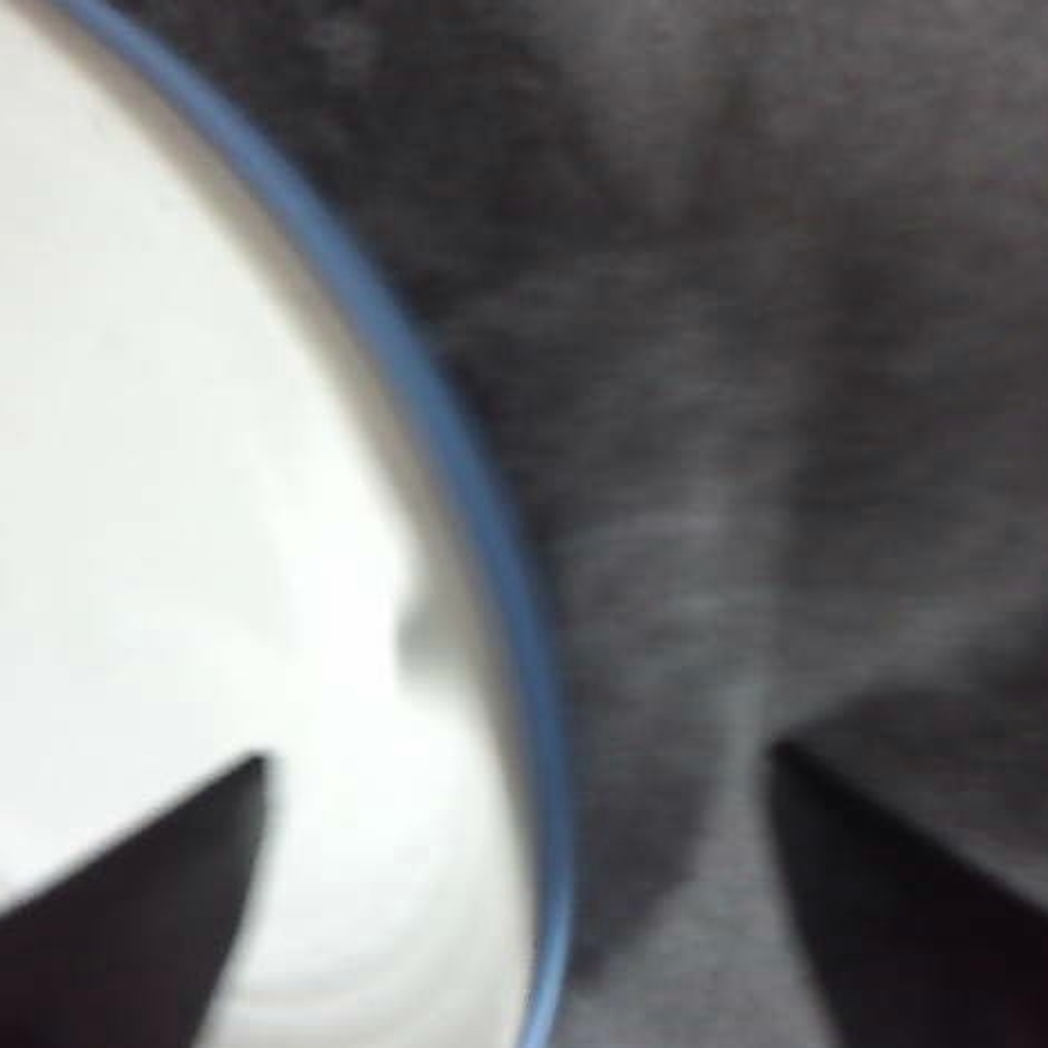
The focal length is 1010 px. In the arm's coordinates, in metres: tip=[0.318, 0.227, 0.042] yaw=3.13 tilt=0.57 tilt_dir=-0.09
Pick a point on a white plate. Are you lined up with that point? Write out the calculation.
White plate: pixel (77, 450)
Going straight down, the gripper lands at: (528, 780)
Offset right in the picture ≈ -0.077 m
Offset up in the picture ≈ 0.031 m
Picture right, in the arm's axes = (cos(yaw), sin(yaw)) = (cos(3.13), sin(3.13)) = (-1.000, 0.012)
Picture up, in the arm's axes = (-sin(yaw), cos(yaw)) = (-0.012, -1.000)
Move = offset right · picture right + offset up · picture up = -0.077 · (-1.000, 0.012) + 0.031 · (-0.012, -1.000) = (0.077, -0.032) m
New position = tip + move = (0.318, 0.227) + (0.077, -0.032) = (0.395, 0.195) m
Distance to move = √(0.077² + (-0.032)²) = 0.083 m
Lined up (within 0.02 m)? 0.083 ≥ 0.02, so no
